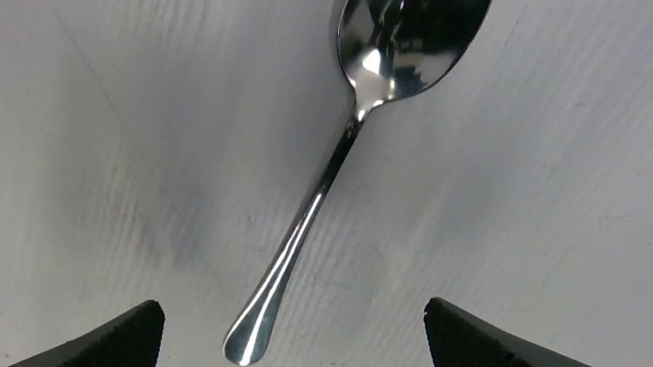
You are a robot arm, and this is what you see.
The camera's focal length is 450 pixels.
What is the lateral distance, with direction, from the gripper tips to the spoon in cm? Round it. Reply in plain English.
Estimate: 3 centimeters to the right.
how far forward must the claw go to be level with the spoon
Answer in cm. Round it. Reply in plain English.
Approx. 4 centimeters.
